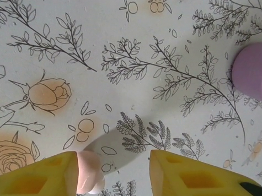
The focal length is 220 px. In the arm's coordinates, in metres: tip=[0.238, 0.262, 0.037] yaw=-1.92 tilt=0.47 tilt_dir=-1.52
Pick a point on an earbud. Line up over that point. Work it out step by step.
Earbud: at (87, 170)
Spot straight below the gripper: (93, 135)
Error right in the picture ≈ -0.008 m
Error up in the picture ≈ -0.014 m
Picture right, in the arm's axes = (cos(yaw), sin(yaw)) = (cos(-1.92), sin(-1.92)) = (-0.342, -0.940)
Picture up, in the arm's axes = (-sin(yaw), cos(yaw)) = (0.940, -0.342)
Move = error right * picture right + error up * picture up = -0.008 * (-0.342, -0.940) + (-0.014) * (0.940, -0.342) = (-0.010, 0.012) m
Goal = tip + move = (0.238, 0.262) + (-0.010, 0.012) = (0.228, 0.274) m
Distance to move = sqrt((-0.010)^2 + 0.012^2) = 0.016 m
Lined up to begin with (within 0.02 m)? 0.016 < 0.02, so yes
